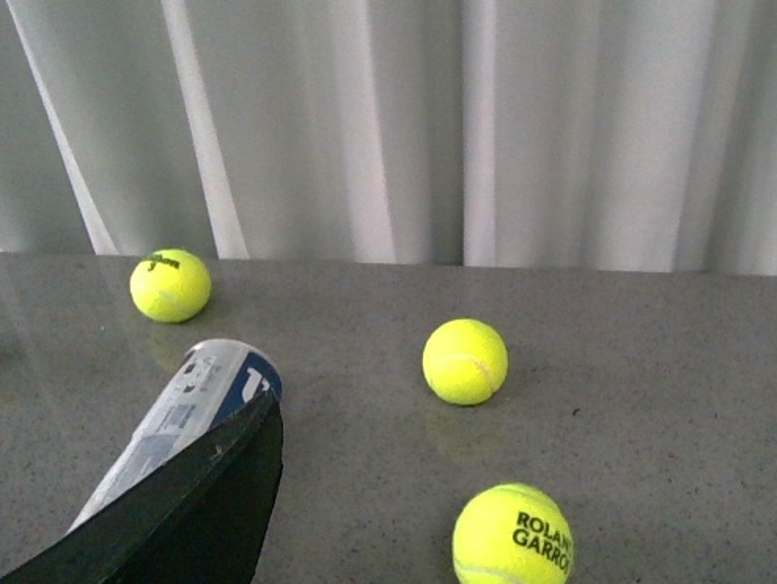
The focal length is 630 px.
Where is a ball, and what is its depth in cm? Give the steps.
Location: (515, 548)
Opposite edges: (453, 549), (573, 549)
Apparent span = 573 - 453 = 120 px
True span: about 6.6 cm
Distance from the camera = focal length * true span / apparent span = 630 * 6.6 / 120 = 34.6 cm
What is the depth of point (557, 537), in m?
0.338
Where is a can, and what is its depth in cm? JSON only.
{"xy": [220, 373], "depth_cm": 42.6}
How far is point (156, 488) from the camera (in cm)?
7.5
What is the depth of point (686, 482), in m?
0.437
